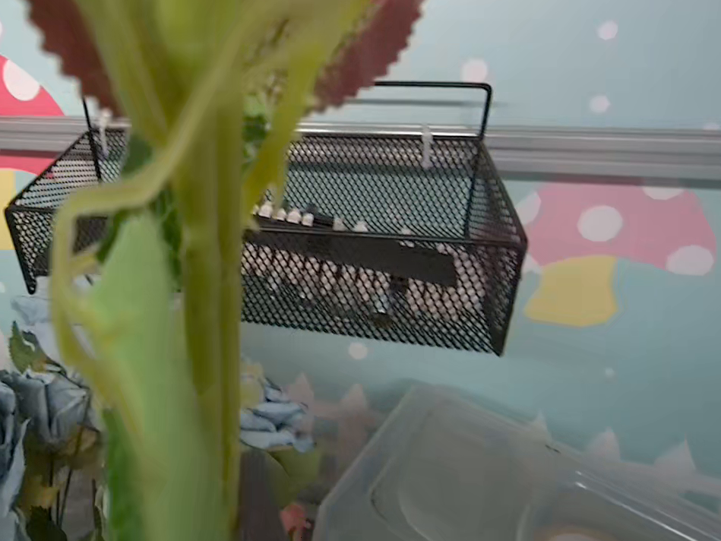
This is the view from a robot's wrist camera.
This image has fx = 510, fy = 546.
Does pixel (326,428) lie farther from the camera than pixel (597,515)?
Yes.
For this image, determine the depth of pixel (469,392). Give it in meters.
Roughly 0.623 m.
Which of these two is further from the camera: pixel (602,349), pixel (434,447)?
Pixel (602,349).
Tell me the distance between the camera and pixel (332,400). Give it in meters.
Roughly 0.632 m.
